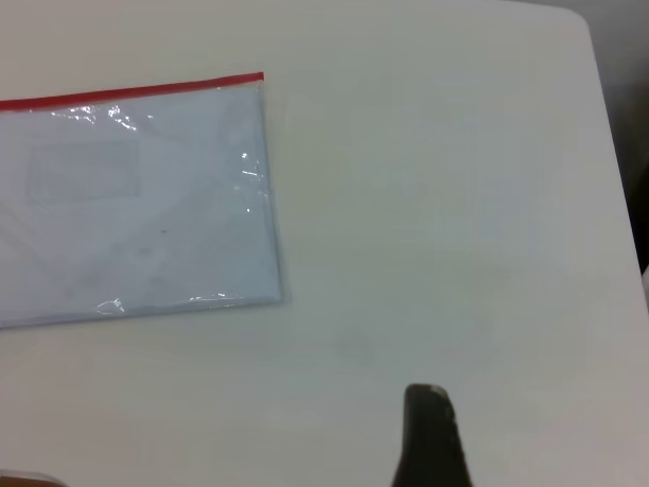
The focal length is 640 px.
(1) Estimate, in the real 3D scene, the distance from the bag at (123,205) to the point at (196,40).
Solution: 0.209 m
(2) What's the z-distance of the bag at (123,205) from the camera?
Solution: 0.546 m
(3) which is deeper the point at (260,204) or the point at (379,36)
Solution: the point at (379,36)
(4) Determine whether the point at (462,240) or the point at (196,40) is closer to the camera.
Solution: the point at (462,240)
(5) Estimate depth: the point at (255,411).
Solution: 0.465 m
(6) What is the depth value of the point at (508,464)?
Solution: 0.460 m
(7) i need the depth for the point at (529,347)
Solution: 0.510 m
(8) Can you estimate how far the point at (260,204) is from the point at (462,240)?
Solution: 0.178 m
